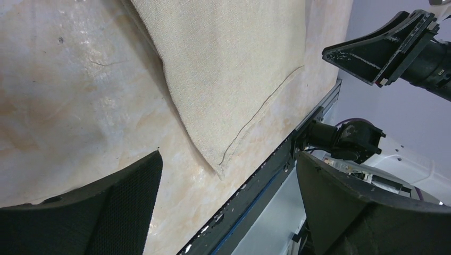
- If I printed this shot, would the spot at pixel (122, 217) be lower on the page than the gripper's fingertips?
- Yes.
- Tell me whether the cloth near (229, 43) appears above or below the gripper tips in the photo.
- Above.
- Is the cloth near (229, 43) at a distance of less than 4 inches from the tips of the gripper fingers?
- No.
